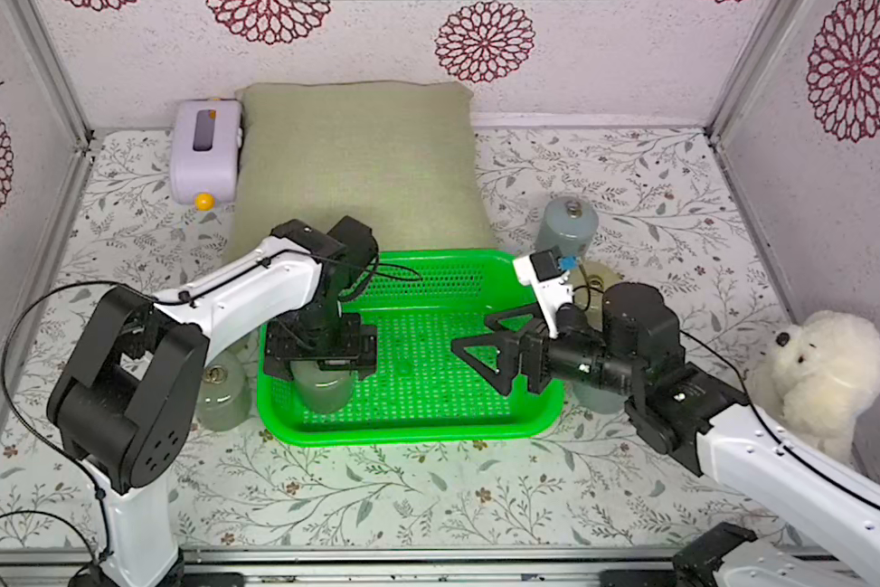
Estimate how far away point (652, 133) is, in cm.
125.1
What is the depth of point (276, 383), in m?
0.843
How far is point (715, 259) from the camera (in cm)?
106.5
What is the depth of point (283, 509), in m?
0.832
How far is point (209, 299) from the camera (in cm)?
55.0
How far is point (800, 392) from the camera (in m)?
0.738
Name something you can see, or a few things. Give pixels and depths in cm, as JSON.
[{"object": "lilac toaster toy", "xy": [205, 135], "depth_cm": 110.0}]
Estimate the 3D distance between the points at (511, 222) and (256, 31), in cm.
53.3
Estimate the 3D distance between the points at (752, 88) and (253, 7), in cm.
87.1
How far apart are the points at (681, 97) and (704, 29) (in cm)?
15.0
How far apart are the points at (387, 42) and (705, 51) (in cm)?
55.2
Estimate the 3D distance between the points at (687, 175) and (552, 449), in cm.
57.7
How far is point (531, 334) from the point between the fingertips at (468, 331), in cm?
10.5
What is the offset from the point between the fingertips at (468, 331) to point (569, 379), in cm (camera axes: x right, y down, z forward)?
9.4, 3.4, -7.8
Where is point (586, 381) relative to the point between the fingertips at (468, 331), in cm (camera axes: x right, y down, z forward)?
10.8, 3.3, -9.0
